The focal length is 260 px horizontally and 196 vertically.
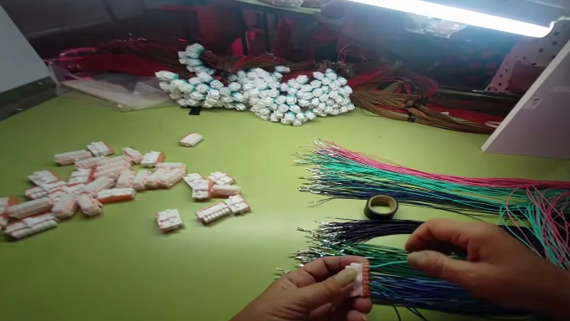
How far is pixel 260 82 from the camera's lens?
1.809 feet

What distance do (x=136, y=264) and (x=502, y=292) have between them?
0.337 m

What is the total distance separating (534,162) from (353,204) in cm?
48.1

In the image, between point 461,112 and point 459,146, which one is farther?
point 461,112

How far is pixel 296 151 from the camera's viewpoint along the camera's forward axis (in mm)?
473

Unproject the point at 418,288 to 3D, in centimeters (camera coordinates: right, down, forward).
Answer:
(14.4, 19.1, 26.1)

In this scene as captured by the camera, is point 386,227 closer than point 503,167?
Yes

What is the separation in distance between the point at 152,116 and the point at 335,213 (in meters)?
0.429

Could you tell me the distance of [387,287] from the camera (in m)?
0.266

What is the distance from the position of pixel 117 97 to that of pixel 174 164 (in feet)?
0.970

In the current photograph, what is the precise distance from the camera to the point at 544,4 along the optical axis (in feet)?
0.640

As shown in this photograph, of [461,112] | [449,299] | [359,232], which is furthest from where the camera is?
[461,112]

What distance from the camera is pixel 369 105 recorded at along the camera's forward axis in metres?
0.627

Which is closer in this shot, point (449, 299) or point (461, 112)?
point (449, 299)

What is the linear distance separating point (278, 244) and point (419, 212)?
204 millimetres

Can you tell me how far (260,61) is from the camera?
2.120ft

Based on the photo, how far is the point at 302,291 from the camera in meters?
0.218

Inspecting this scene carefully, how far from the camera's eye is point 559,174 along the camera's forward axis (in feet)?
1.381

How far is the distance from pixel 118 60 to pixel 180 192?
1.860ft

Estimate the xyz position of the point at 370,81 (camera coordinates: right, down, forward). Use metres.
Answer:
(0.227, -0.285, 0.669)

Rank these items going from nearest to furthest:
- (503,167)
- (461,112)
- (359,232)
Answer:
(359,232) → (503,167) → (461,112)

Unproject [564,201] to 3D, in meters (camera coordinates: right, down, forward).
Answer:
(0.484, 0.100, 0.331)

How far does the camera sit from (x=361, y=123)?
22.61 inches
